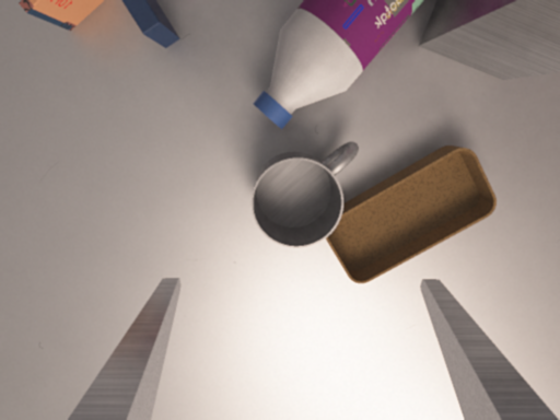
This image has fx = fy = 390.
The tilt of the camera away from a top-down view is 14°.
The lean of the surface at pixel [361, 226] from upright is 90°.
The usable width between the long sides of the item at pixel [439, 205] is 6.2 cm.
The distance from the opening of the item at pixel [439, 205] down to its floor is 2.5 cm.
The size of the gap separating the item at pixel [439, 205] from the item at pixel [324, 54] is 8.8 cm.
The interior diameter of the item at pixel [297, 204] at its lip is 6.8 cm.
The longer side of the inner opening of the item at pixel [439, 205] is 13.8 cm.
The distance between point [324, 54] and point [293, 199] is 13.0 cm.
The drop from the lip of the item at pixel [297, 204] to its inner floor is 5.1 cm.
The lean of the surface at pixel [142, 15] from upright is 90°.
